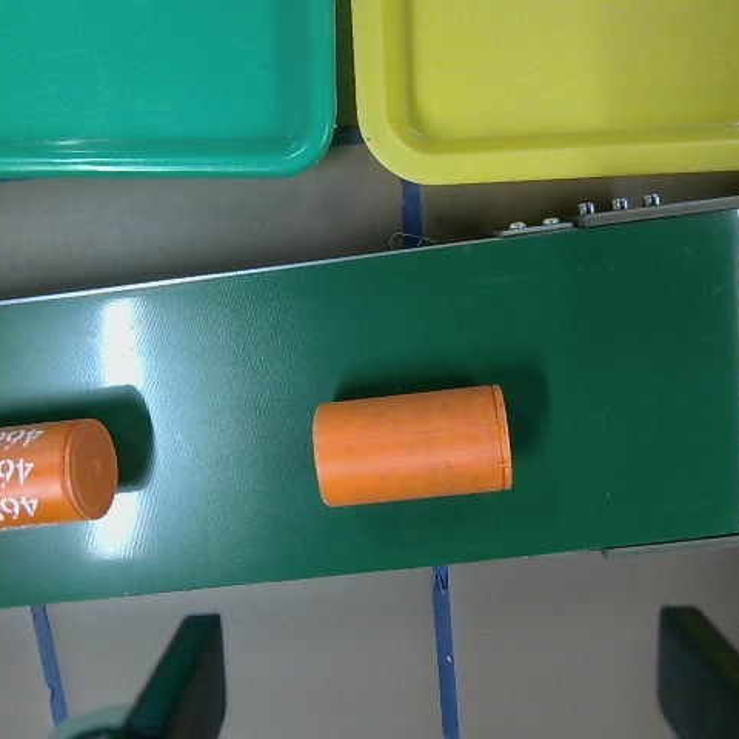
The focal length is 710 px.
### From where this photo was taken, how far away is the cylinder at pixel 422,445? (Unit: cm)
29.8 cm

